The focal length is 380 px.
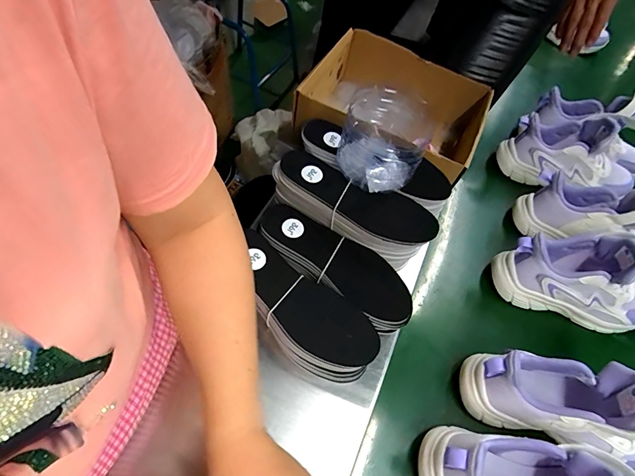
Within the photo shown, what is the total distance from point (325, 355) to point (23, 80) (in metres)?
0.323

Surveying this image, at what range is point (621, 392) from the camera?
386 millimetres

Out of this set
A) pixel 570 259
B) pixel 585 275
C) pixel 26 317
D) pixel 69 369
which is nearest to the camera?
pixel 26 317

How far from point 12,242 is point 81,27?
94 millimetres

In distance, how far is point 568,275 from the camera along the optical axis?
48.1cm

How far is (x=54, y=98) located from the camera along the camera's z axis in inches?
6.24

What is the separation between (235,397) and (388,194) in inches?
11.97

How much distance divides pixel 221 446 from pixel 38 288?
0.167 meters

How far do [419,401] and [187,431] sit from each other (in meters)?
0.304

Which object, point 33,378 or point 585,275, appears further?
point 585,275

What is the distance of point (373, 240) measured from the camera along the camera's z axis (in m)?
0.451

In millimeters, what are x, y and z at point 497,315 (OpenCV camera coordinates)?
(267, 115, 545)

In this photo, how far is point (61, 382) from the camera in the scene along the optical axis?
18.1 cm

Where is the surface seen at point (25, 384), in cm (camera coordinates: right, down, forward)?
(-12.4, 6.3, 16.7)

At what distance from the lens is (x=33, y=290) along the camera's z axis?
0.159m

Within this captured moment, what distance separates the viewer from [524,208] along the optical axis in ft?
1.986

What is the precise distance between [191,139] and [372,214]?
0.847ft

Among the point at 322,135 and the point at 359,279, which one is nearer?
the point at 359,279

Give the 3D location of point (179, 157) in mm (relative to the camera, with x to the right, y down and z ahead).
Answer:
(-87, -51, 242)

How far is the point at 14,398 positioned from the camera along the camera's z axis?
0.166 meters

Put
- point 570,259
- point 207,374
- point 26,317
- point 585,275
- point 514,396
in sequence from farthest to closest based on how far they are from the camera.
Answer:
point 570,259, point 585,275, point 514,396, point 207,374, point 26,317

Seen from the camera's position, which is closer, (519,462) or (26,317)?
(26,317)

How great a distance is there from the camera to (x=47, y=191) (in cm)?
15.9
